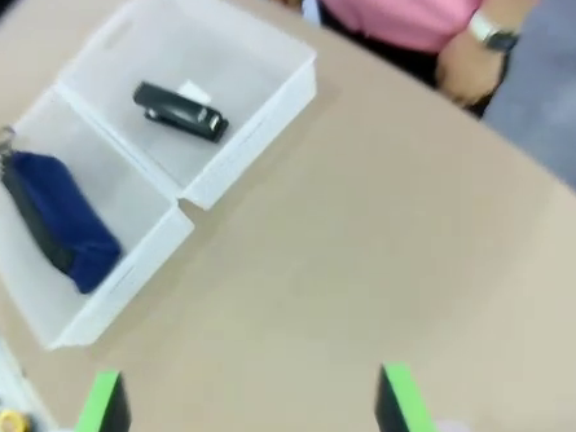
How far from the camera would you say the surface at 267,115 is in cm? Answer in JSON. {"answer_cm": 48.2}
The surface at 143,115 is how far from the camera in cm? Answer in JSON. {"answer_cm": 60.1}
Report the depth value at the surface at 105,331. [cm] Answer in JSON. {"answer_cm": 51.2}
